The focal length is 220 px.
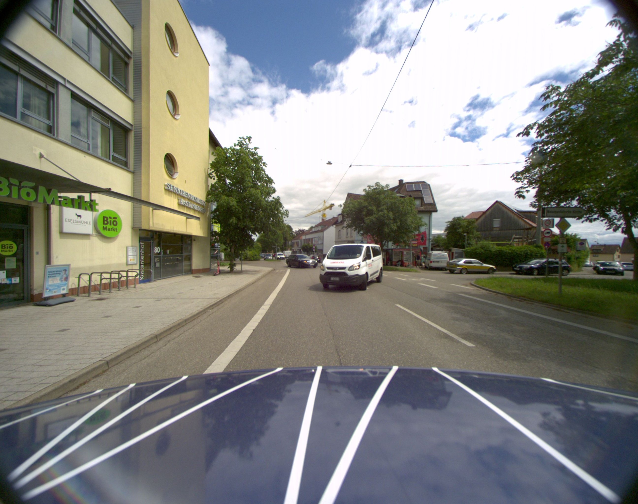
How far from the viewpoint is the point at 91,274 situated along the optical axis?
8.40m

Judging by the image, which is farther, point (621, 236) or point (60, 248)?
point (621, 236)

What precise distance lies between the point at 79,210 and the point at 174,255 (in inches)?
393

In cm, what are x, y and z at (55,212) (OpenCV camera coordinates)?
(-847, -134, 716)

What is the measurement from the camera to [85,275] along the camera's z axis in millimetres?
8167

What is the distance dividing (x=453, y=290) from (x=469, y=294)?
0.99m

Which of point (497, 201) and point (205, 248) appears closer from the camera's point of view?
point (205, 248)

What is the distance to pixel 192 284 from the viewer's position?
39.9ft

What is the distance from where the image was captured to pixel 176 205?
1232 centimetres

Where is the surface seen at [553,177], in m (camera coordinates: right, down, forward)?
(8.59, -2.82, 8.25)

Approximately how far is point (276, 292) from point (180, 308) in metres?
3.76

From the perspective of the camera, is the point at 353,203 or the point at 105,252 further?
the point at 353,203

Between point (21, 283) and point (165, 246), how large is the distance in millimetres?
6452

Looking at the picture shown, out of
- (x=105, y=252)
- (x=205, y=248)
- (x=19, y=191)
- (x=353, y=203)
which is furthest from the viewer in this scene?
(x=353, y=203)

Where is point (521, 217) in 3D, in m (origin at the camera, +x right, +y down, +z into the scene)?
(25.14, -4.65, 28.00)

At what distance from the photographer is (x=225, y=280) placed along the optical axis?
547 inches

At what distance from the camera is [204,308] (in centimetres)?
687

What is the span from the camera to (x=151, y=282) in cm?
1175

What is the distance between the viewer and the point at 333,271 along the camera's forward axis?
30.8 feet

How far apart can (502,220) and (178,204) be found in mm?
36345

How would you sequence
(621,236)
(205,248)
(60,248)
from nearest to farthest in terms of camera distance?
(60,248) → (621,236) → (205,248)

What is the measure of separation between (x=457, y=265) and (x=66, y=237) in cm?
2426

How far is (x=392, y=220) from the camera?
2231 centimetres
